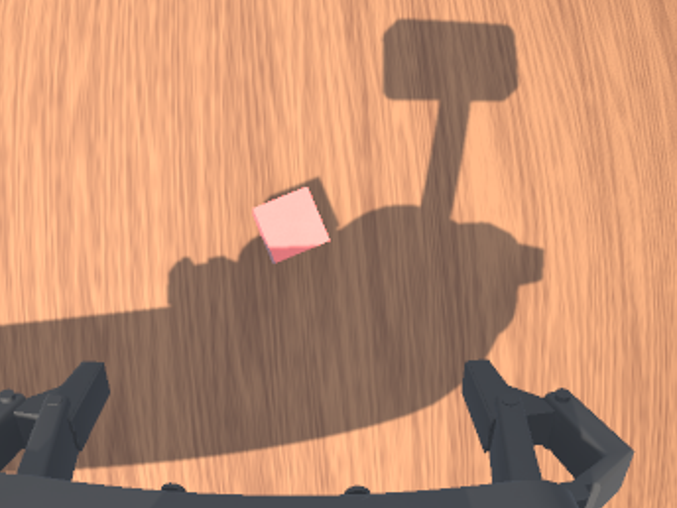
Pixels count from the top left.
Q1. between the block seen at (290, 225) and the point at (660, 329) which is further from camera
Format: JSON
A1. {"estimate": "point at (660, 329)"}

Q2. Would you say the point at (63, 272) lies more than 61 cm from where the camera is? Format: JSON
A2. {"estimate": false}

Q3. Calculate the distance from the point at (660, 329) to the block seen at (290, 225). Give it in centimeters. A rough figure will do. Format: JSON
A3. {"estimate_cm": 23}

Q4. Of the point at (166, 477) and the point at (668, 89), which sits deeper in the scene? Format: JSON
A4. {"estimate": "point at (668, 89)"}

